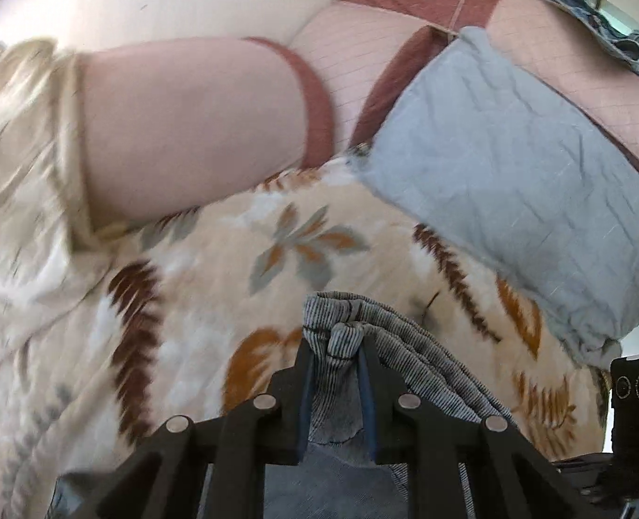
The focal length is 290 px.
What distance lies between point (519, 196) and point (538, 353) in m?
0.24

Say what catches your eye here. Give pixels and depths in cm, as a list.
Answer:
- pink pillow (189, 122): 30.3 cm
- floral blanket (292, 240): 34.6 cm
- blue-grey pillow (526, 183): 35.2 cm

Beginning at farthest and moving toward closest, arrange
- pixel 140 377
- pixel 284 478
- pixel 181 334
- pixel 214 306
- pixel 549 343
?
pixel 549 343 → pixel 214 306 → pixel 181 334 → pixel 140 377 → pixel 284 478

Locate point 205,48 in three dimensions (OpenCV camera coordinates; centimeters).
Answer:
(-17.8, -32.3, 32.6)

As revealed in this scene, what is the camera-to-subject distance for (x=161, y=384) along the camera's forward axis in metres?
0.19

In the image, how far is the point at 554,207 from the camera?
33.1 cm

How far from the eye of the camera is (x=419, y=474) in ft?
0.15

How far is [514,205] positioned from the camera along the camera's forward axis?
371 millimetres

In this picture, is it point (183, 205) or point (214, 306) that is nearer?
point (214, 306)

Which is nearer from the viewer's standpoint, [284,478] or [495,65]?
[284,478]

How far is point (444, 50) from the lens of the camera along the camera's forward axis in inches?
14.98

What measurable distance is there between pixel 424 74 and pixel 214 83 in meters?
0.35

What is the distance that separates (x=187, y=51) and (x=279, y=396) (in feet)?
1.47

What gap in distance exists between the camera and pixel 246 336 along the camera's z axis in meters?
0.24

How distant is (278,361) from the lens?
232 millimetres

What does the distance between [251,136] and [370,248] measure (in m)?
0.23

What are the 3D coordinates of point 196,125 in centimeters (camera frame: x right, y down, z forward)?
(-15.6, -16.9, 31.1)

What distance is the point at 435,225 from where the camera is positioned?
44.1 centimetres
